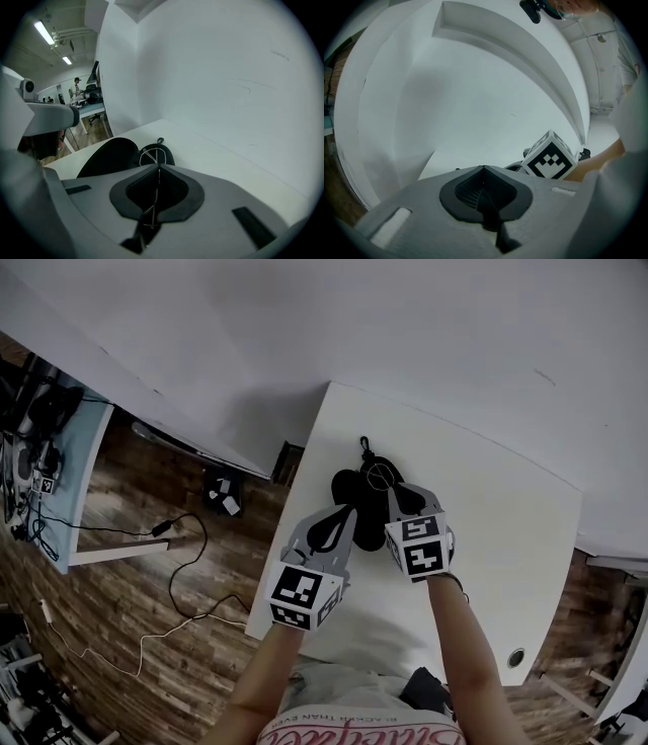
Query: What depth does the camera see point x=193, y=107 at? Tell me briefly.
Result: By my estimate, point x=193, y=107 is 23.3 centimeters from the camera.
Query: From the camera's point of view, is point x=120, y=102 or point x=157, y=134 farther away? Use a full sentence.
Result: Between point x=120, y=102 and point x=157, y=134, the one that lies farther from the camera is point x=120, y=102.
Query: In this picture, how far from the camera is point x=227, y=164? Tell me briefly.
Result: Point x=227, y=164 is at a depth of 16.1 centimeters.
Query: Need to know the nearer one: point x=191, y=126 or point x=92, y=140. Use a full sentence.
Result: Between point x=191, y=126 and point x=92, y=140, the one that comes first in depth is point x=191, y=126.
